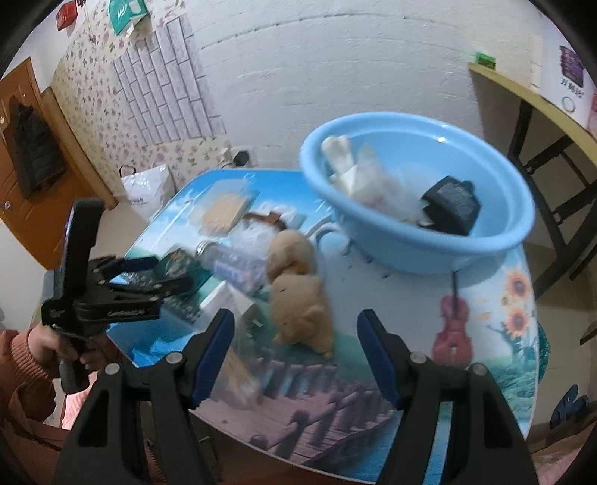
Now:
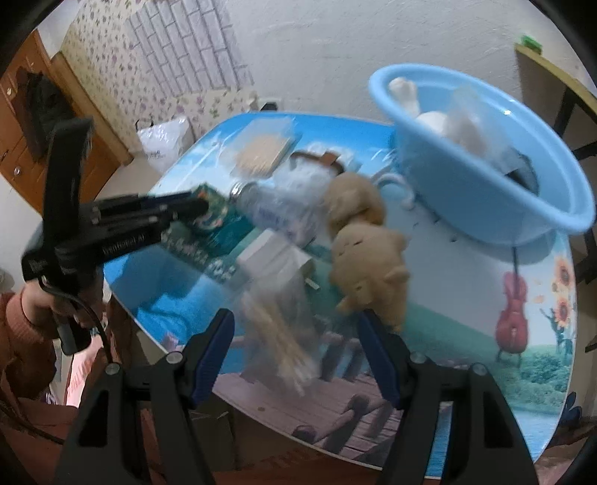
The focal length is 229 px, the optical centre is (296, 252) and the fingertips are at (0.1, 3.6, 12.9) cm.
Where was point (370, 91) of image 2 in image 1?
[300, 158]
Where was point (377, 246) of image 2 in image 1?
[298, 291]
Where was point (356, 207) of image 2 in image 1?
[285, 261]
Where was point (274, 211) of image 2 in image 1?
[228, 266]
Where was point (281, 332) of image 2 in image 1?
[232, 360]
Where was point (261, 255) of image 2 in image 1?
[214, 302]
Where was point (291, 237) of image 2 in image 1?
[240, 287]
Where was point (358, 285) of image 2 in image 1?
[284, 322]
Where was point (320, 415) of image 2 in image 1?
[270, 426]
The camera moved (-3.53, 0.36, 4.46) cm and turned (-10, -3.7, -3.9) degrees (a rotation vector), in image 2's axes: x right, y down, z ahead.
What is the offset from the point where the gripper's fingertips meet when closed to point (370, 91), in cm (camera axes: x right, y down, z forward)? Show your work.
Same point in image 1: (300, 158)
Lens distortion: too large to triangulate
Depth ≈ 13.9 cm
Right of the camera ≈ 5.7 cm
Down from the camera ≈ -12.4 cm
Offset = (right, down, depth) - fingertips = (5.7, -12.4, 13.9) - (0.1, 3.6, 12.9) = (5.6, -16.0, 1.0) cm
Between the fingers? no
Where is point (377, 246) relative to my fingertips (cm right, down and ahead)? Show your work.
Same point in image 1: (298, 291)
Lens distortion: small
Without the rotation = (298, 291) rotated by (10, 3.7, 3.9) degrees = (311, 251)
Shift in x = 311 - 377 = -66 px
Pixels from centre = 311 - 296 = 15 px
Depth = (focal length · move right - pixels from centre · move ahead) / shift = (229 · (-3.53) - 15 · 4.46) / (-66) = (-808.37 - 66.9) / (-66) = -875.27 / (-66) = 13.3 cm
Right of the camera ≈ 4.9 cm
Down from the camera ≈ -0.4 cm
Offset = (right, down, depth) - fingertips = (4.9, -0.4, 13.3) - (0.1, 3.6, 12.9) = (4.8, -4.0, 0.4) cm
Between the fingers? no
